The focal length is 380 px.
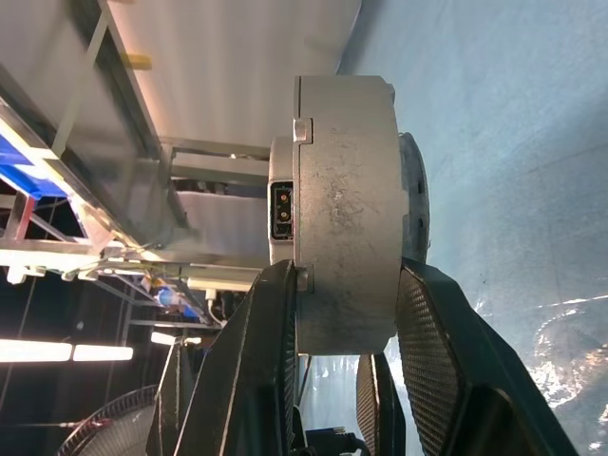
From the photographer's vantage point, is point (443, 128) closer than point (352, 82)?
No

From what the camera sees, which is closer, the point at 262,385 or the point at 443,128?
the point at 262,385

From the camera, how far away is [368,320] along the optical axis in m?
0.10

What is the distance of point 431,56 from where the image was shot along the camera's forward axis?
35.0cm

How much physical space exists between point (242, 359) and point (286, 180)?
5.2 centimetres

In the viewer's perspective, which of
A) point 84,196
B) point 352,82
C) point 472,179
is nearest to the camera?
point 352,82

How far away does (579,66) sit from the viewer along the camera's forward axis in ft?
0.58

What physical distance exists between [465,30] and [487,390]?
12.33 inches

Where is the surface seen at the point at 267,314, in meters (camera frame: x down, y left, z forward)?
(0.017, 0.006, 0.072)

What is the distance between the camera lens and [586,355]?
15.3cm

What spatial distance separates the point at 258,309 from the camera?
0.07 metres

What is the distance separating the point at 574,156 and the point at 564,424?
0.390 feet

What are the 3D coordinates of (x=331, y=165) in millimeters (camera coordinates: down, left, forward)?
(-15, -8, 93)

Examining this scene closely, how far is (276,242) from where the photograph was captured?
0.334ft

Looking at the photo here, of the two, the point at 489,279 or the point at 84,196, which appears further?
the point at 84,196

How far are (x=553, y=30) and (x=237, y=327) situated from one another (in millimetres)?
232

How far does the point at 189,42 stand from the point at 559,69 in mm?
794

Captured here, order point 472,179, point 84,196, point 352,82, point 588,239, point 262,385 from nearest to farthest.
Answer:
point 262,385 < point 352,82 < point 588,239 < point 472,179 < point 84,196

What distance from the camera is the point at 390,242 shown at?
89mm

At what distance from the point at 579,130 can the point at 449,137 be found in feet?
0.40

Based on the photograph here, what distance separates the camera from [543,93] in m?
0.20

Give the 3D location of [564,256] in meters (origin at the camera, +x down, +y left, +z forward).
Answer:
(0.013, -0.121, 0.171)

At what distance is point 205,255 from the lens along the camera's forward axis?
94.7cm
